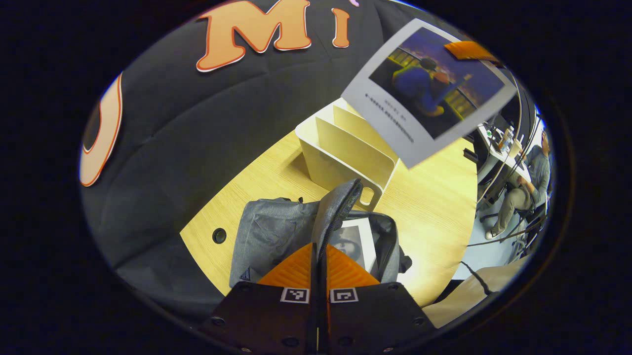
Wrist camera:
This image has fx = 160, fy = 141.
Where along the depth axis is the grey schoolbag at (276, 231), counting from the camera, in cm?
36.7 cm.
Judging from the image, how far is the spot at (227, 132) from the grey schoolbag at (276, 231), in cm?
33.1 cm.
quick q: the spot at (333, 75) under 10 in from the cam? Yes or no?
No.
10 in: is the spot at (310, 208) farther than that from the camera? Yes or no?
Yes.
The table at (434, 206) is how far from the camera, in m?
0.387 m.
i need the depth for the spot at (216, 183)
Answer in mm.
441 mm.
